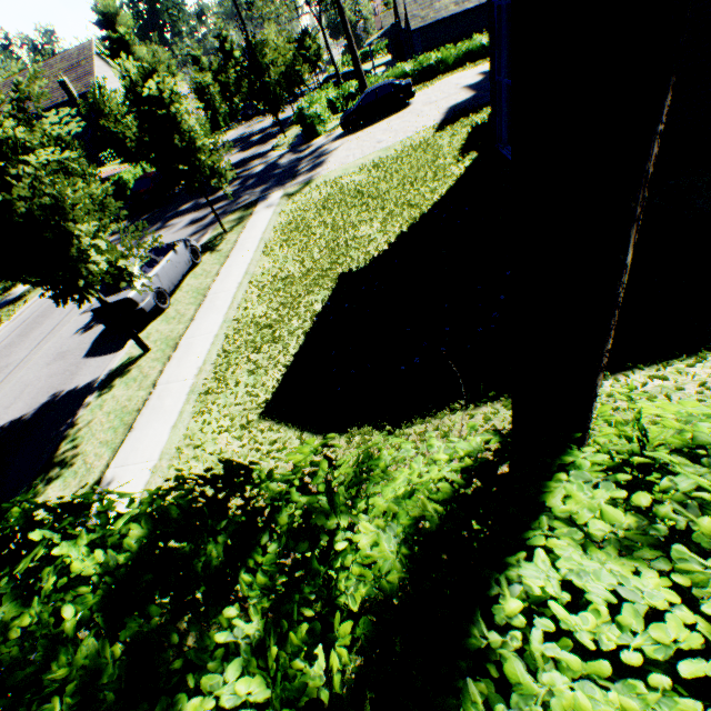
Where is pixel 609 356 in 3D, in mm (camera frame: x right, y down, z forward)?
(3632, 8, 5086)

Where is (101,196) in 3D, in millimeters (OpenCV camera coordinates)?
(-5562, -3493, 7789)

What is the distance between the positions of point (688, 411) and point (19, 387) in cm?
1539

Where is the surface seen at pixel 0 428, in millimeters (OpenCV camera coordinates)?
(-9680, 1985, 9695)

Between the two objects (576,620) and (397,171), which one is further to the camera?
(397,171)

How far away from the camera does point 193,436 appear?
731 cm

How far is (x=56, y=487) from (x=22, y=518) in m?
5.52

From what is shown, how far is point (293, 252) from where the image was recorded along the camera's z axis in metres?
12.5

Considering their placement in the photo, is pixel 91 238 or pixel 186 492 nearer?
pixel 186 492

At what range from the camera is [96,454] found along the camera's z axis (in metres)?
7.63

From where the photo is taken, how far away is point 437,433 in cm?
512

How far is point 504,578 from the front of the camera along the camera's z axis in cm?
154

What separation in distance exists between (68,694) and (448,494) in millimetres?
2161

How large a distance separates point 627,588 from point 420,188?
1255 cm

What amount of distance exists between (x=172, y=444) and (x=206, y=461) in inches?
41.8

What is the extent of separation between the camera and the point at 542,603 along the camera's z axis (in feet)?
11.0

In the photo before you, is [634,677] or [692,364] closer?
[634,677]

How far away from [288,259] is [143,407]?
21.5ft

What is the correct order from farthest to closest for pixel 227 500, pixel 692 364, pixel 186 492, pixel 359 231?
pixel 359 231 → pixel 692 364 → pixel 186 492 → pixel 227 500

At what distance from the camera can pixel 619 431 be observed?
2230mm

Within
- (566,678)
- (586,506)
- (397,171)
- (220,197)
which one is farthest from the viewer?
(220,197)

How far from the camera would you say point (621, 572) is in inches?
63.6

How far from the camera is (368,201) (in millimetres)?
13031
